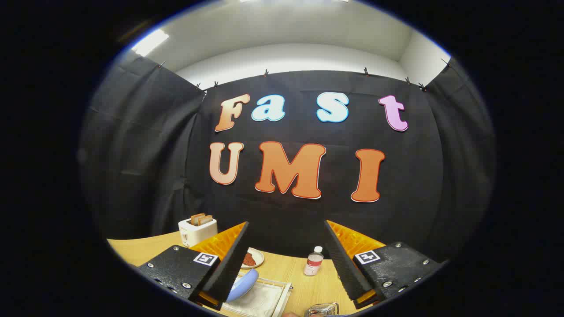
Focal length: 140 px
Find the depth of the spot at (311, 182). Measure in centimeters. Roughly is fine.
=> approx. 69 cm
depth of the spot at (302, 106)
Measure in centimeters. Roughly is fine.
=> approx. 77 cm
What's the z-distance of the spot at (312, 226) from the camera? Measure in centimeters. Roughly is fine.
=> approx. 65 cm
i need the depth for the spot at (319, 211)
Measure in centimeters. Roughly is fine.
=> approx. 66 cm
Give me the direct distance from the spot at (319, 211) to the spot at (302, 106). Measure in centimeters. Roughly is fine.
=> approx. 66 cm
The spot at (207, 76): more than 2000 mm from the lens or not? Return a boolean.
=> false
